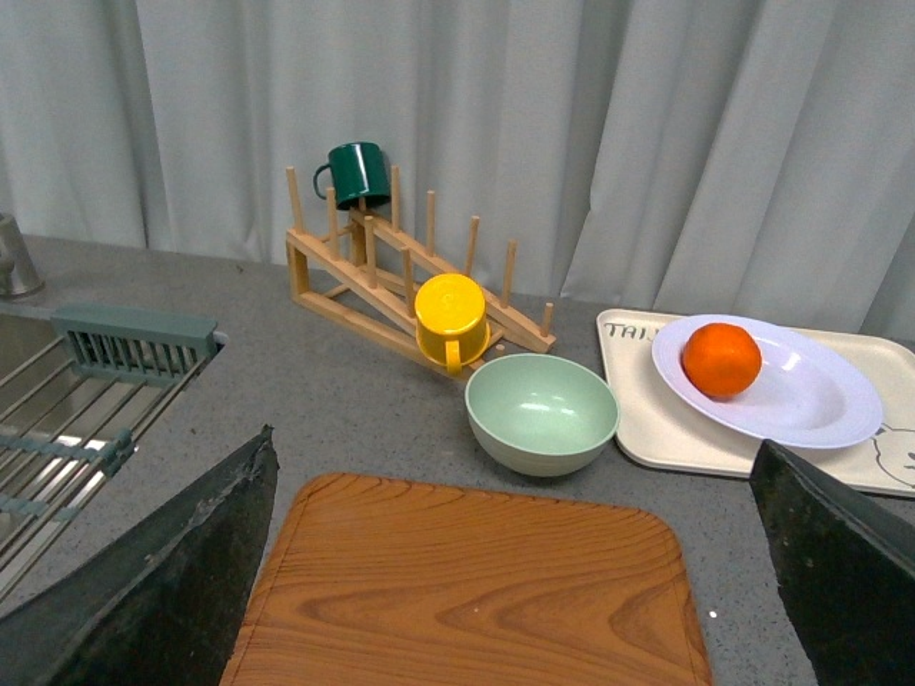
After rotating the image a quarter turn to the right, would the orange located at (719,358) sit below or above the dark green mug?
Below

If I'm facing the camera, should I look to my left or right of the dark green mug to find the orange located at (719,358)?
Left

Would a line sliding down from the top of the photo reach the dark green mug before the orange located at (719,358)?
Yes

